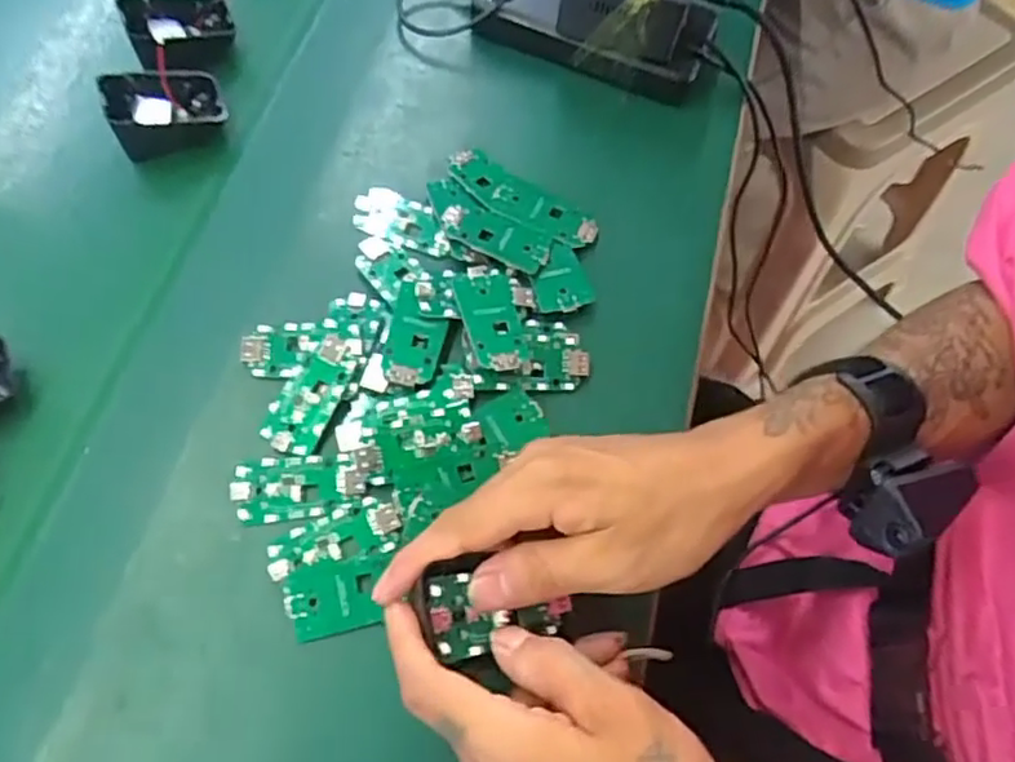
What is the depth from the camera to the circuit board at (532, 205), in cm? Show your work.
Edge pixels: (451, 158), (592, 243)
Physical size across the view ~ 9.9 cm
Size in pixels = sqrt((592 - 451)**2 + (243 - 158)**2) = 165 px
Focal length ~ 770 px
Depth = focal length * physical size / size in pixels = 770 * 9.9 / 165 = 46.2 cm
